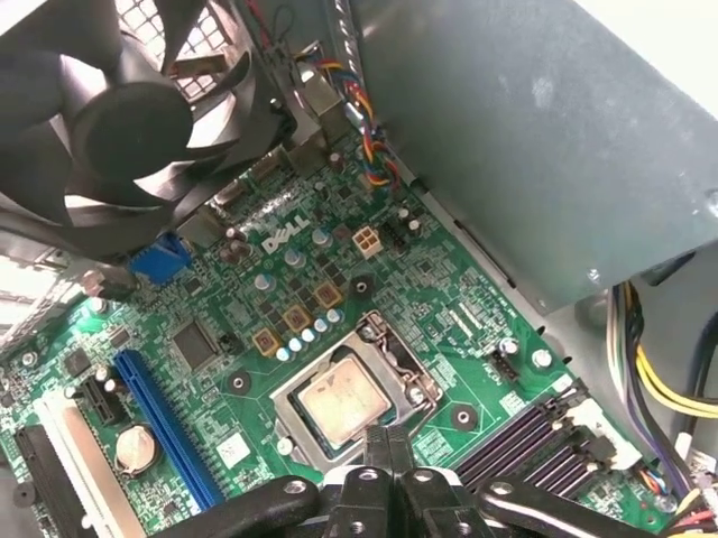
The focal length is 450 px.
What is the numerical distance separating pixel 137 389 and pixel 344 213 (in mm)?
131

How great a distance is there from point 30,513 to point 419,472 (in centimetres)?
21.0

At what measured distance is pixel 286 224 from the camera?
0.225 m

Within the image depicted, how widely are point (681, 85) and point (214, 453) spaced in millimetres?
216

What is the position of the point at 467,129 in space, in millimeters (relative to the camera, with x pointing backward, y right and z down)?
(-144, 35, -47)

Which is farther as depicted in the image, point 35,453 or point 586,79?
point 35,453

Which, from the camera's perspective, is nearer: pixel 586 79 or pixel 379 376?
pixel 586 79

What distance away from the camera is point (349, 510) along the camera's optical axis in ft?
0.301

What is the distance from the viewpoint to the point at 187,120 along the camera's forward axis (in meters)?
0.140

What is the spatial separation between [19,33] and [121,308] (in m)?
0.155

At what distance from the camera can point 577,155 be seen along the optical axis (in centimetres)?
10.3

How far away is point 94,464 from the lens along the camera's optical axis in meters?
0.205

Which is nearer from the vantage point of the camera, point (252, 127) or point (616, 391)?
point (252, 127)

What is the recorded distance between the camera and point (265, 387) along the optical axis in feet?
0.693

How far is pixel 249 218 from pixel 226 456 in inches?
4.61

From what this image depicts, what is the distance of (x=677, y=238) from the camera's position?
3.64 inches

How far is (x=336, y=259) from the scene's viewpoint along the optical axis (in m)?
0.218

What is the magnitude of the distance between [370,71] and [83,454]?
0.705 ft

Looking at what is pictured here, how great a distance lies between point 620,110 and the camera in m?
0.082

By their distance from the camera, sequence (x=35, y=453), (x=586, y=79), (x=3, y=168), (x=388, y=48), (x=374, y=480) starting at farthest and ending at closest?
(x=35, y=453) > (x=388, y=48) > (x=3, y=168) > (x=374, y=480) > (x=586, y=79)

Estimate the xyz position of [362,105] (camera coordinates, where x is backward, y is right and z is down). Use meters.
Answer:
(-0.157, 0.001, -0.060)

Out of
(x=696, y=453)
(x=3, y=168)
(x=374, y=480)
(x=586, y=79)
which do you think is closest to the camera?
(x=586, y=79)

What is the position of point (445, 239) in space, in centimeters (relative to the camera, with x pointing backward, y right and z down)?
(-21.3, 4.2, -1.7)
